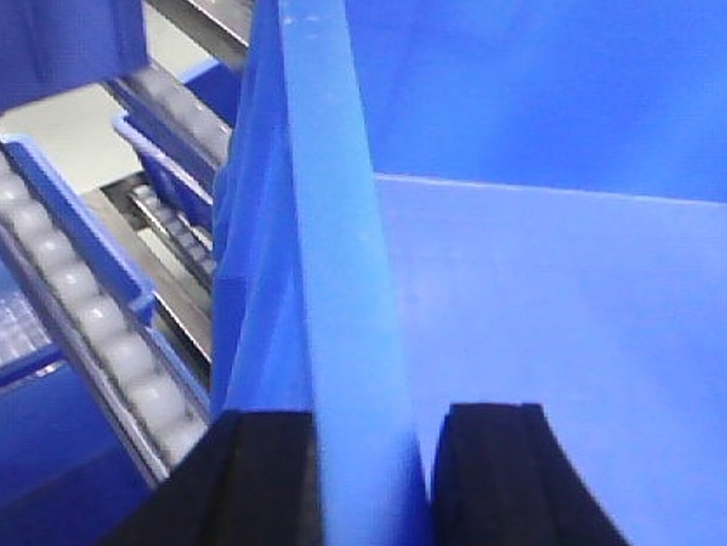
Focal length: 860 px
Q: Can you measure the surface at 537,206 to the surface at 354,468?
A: 0.301 metres
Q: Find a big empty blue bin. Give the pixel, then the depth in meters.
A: 611,356, 0.345 metres
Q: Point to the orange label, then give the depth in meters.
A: not visible
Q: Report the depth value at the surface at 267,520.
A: 0.088 metres
